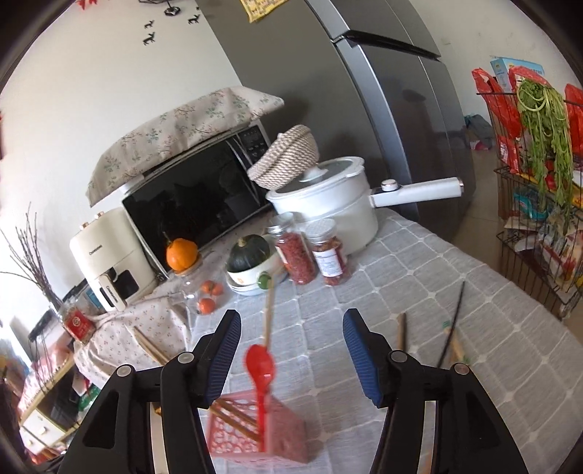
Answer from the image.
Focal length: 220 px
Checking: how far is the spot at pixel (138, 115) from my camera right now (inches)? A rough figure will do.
around 24 inches
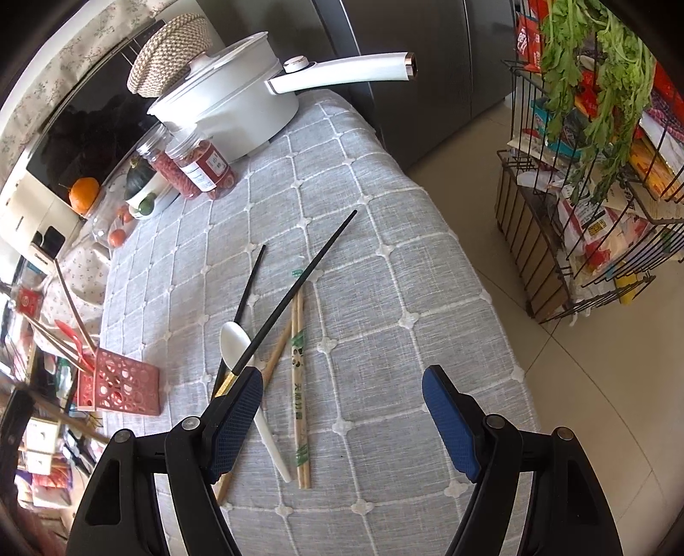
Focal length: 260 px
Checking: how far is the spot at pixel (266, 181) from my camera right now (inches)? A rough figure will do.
around 13 inches
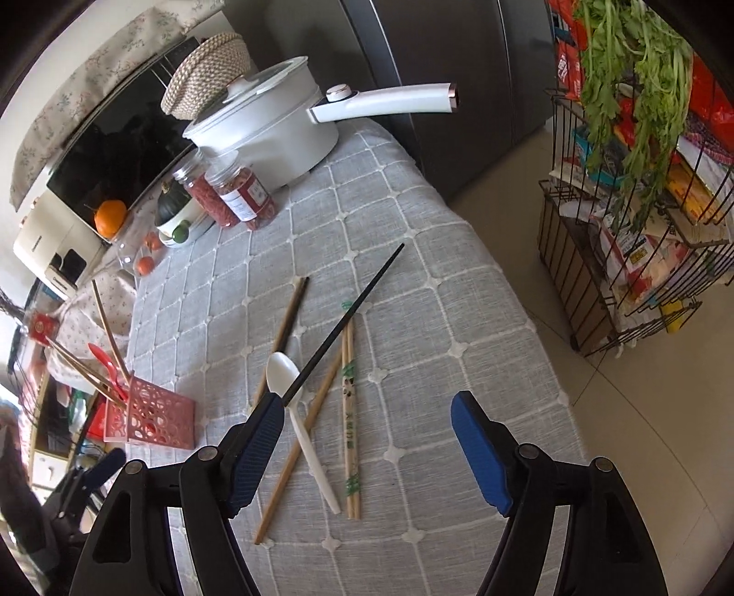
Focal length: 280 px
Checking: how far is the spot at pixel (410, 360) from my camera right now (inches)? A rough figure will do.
around 9 inches
